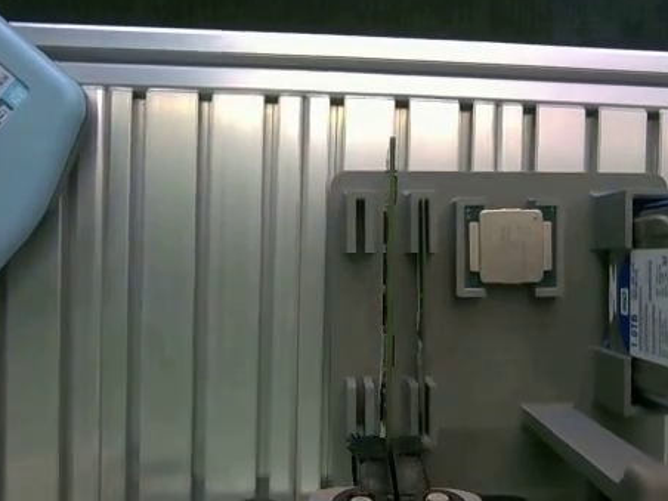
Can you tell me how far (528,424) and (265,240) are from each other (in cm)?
19.4

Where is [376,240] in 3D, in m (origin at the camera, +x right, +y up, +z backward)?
(0.025, 0.006, -0.348)

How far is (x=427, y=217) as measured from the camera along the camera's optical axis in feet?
1.07

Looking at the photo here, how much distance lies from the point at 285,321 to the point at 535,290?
15.0 cm

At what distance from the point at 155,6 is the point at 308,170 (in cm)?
101.5

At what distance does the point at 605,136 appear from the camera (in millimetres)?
357

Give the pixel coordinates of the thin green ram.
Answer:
[389,294]

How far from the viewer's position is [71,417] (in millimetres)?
354

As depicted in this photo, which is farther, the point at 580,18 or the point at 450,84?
the point at 580,18

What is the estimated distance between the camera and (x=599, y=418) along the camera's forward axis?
34.7 cm

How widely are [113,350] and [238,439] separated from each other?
0.09 m

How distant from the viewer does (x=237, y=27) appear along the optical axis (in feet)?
3.95

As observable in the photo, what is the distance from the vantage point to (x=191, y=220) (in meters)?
0.36

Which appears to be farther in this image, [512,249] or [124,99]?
[124,99]

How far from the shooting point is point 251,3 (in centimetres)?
120.7

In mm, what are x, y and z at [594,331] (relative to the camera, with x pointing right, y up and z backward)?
(160, -50, -348)

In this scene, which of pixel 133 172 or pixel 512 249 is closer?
pixel 512 249

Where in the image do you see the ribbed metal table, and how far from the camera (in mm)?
(217, 294), 356 mm

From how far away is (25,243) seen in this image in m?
0.35
